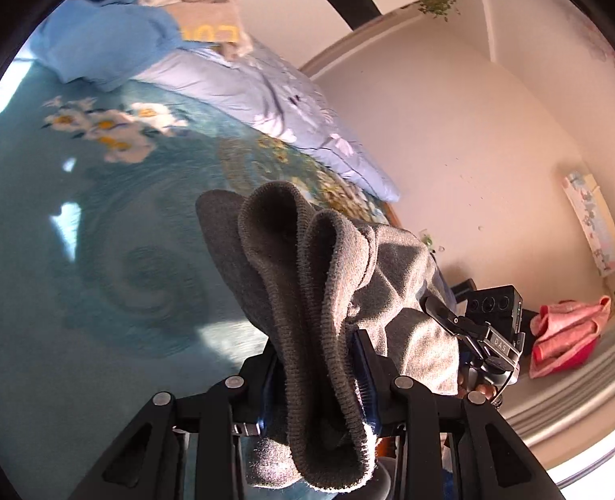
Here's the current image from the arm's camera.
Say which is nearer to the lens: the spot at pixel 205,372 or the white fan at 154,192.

not found

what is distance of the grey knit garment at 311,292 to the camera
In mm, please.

~103 millimetres

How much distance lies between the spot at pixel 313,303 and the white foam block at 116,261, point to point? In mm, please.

no white foam block in view

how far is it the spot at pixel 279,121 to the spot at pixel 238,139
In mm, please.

~156 millimetres

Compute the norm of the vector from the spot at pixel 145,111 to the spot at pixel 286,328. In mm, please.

~354 millimetres

